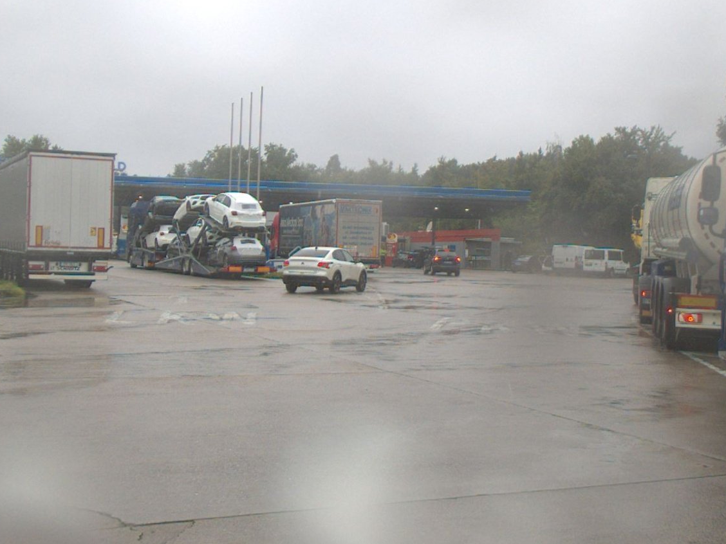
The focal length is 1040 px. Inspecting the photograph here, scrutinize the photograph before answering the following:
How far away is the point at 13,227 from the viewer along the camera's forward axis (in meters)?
33.0

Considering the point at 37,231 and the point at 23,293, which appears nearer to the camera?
the point at 23,293

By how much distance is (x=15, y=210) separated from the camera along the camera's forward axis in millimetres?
33064

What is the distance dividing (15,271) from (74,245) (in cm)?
194

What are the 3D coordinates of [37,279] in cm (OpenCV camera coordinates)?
(-965, 20, 3059)

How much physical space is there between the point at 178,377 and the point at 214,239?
120 feet

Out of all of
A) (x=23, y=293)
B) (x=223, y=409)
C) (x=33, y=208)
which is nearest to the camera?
(x=223, y=409)

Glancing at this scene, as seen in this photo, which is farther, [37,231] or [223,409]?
[37,231]

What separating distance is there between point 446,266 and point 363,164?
1314cm

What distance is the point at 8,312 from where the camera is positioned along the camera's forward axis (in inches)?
1191

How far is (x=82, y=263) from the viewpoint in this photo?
31.2 metres

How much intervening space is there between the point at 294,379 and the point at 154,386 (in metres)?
1.65

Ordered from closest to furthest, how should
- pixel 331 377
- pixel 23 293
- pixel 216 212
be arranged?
pixel 331 377, pixel 23 293, pixel 216 212

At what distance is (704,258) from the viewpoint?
652 inches

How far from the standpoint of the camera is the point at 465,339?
17.6 meters

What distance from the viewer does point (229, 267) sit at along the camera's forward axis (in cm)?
4474

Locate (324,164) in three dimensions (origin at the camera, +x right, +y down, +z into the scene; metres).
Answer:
(-2.07, -5.44, 54.83)

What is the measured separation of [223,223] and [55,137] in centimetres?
1584

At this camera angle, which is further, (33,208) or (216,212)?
(216,212)

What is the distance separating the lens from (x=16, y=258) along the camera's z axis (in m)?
29.9

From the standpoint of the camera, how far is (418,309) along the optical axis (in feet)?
84.7

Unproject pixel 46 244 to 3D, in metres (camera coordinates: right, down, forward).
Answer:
(-9.40, -0.76, 30.57)

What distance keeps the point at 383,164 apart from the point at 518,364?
136ft
